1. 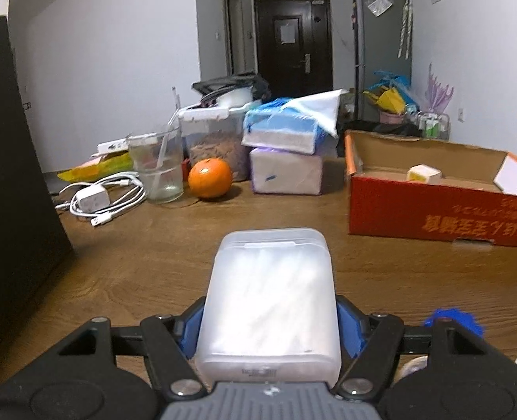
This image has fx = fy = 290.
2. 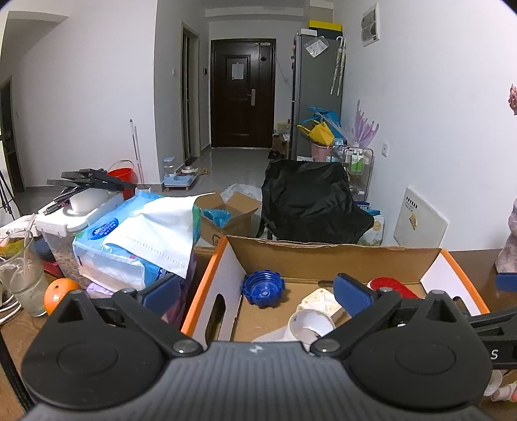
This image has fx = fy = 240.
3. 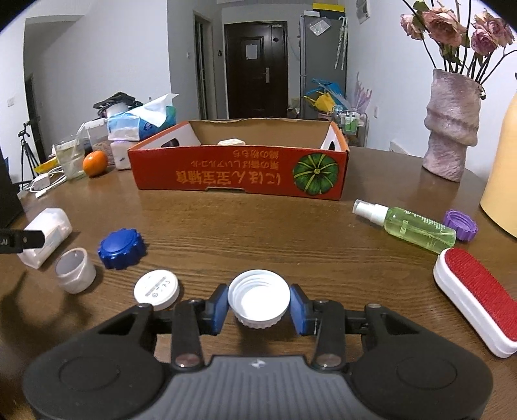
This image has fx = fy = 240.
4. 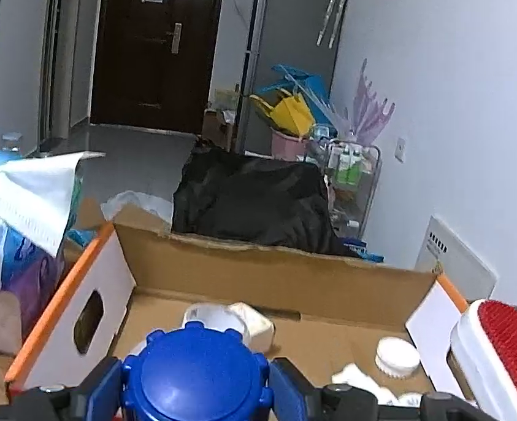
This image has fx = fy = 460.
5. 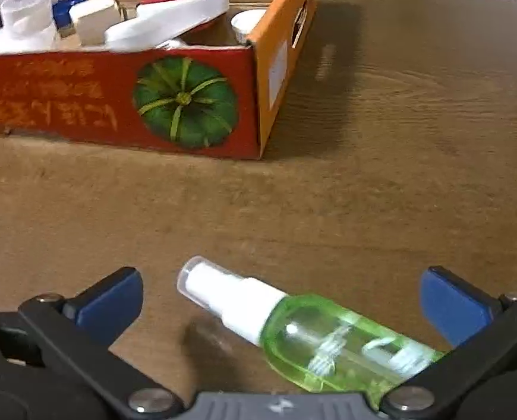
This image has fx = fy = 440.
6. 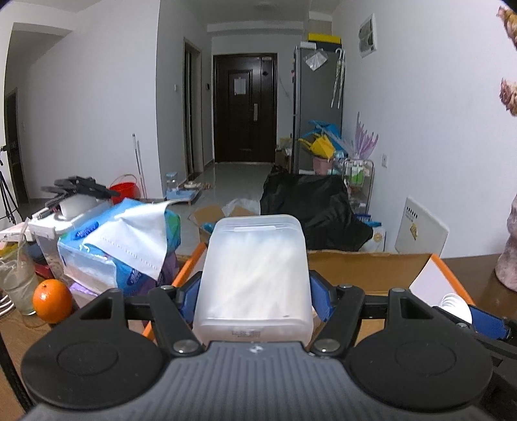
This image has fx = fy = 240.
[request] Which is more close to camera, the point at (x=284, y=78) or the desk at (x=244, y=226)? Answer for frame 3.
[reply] Going with the desk at (x=244, y=226).
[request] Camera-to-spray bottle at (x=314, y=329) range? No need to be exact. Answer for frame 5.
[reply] About 13cm from the camera.
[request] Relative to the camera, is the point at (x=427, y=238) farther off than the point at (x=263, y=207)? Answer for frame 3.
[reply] nope
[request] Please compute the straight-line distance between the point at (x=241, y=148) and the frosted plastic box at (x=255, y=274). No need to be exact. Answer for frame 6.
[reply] Roughly 445cm in a straight line.
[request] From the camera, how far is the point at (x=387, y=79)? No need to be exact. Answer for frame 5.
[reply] About 29cm.
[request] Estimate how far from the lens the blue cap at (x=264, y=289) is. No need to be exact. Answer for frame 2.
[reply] The blue cap at (x=264, y=289) sits about 29cm away.
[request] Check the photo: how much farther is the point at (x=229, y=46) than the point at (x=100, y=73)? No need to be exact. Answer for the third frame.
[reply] Roughly 147cm farther from the camera.
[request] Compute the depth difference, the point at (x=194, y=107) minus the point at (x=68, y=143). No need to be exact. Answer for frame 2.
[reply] About 121cm further away.
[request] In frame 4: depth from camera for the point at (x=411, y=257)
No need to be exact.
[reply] Close to 156cm.
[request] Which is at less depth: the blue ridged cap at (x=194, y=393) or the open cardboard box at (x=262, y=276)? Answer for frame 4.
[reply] I'd say the blue ridged cap.
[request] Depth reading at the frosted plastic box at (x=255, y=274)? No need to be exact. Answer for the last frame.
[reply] That's 12cm.
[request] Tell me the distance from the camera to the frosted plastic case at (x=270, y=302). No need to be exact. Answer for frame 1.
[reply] It's about 12cm away.
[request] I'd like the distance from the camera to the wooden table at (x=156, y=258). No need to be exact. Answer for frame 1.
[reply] Around 30cm.
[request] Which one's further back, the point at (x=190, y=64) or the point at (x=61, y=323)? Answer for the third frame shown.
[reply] My answer is the point at (x=190, y=64).
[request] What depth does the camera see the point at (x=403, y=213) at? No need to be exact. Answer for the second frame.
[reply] Looks like 121cm.
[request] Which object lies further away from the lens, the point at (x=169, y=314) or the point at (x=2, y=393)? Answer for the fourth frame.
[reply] That's the point at (x=169, y=314).
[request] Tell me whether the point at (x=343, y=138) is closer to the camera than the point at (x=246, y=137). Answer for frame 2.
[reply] yep
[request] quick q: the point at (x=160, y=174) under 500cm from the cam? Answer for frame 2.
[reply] yep
